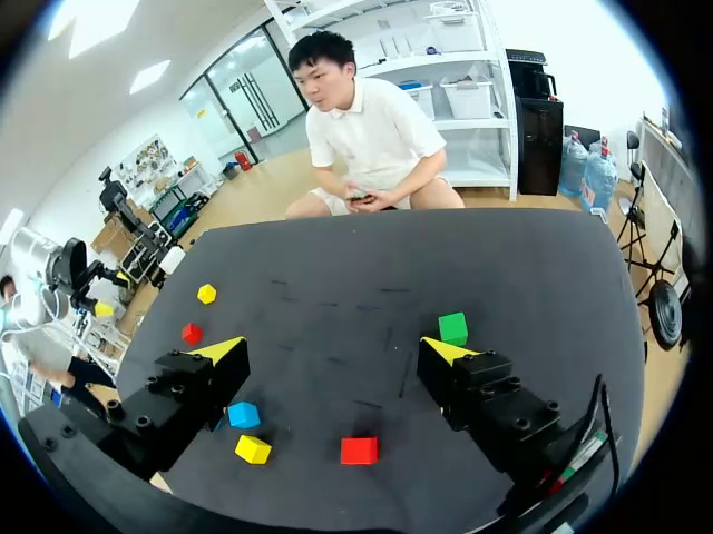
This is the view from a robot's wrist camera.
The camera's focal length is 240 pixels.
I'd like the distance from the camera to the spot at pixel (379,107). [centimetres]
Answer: ~70.4 centimetres.
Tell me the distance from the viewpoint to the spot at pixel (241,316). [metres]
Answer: ~0.409 metres.
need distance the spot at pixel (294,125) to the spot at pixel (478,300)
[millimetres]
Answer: ~4132 millimetres.
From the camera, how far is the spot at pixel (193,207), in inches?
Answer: ~149.1 inches.
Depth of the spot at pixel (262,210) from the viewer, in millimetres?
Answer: ~2642 millimetres.
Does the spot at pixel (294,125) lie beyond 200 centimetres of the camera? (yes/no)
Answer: Yes.
